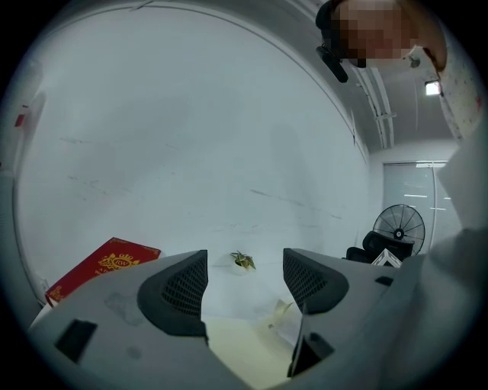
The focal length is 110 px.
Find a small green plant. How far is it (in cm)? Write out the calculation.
Location: (242, 261)
Endpoints: (229, 254), (255, 265)
Size in the image = √((255 - 229)² + (265 - 254)²) = 28 px
Real size ≈ 9.6 cm
Distance = focal length × real size / size in the image = 110 × 9.6 / 28 = 37.7 cm
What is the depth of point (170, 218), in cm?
30.5
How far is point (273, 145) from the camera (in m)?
0.46
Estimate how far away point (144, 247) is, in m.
0.26
